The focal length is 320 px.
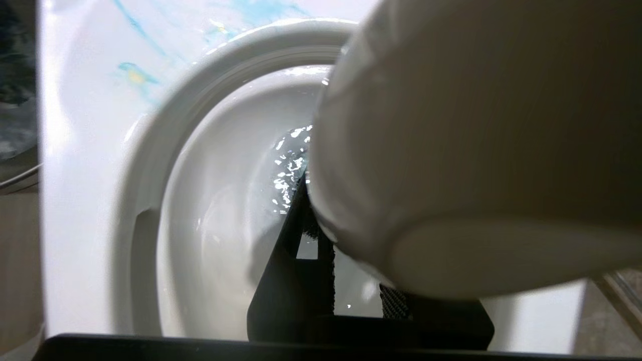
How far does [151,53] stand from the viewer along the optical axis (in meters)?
0.22

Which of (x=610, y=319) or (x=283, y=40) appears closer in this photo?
(x=283, y=40)

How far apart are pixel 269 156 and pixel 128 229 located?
6.65 inches

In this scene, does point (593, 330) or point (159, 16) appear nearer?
point (159, 16)

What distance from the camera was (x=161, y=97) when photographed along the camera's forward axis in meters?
0.22

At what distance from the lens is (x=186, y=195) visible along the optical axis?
0.31 m

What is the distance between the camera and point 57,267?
0.22m

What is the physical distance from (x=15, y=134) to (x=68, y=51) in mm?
262

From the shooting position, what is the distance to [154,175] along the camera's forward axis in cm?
26.1

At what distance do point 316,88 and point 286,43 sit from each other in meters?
0.05

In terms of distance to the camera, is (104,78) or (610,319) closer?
(104,78)

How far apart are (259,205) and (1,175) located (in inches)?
11.00

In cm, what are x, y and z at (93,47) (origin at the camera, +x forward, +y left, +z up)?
(21.9, 15.7, 9.2)

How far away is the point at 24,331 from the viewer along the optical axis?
578 mm

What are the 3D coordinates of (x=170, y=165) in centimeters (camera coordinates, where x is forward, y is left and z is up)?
(27.6, 13.0, 1.3)

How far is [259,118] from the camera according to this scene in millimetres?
313

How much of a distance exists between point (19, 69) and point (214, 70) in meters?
0.40

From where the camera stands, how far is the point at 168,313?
0.29 metres

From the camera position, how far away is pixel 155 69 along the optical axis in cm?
22.0

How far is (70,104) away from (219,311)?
0.23 m

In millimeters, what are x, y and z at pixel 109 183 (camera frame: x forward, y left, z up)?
(217, 144, -2)

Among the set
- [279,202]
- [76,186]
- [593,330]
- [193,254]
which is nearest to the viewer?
[76,186]

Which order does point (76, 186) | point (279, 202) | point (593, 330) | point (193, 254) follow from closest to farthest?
point (76, 186), point (193, 254), point (279, 202), point (593, 330)
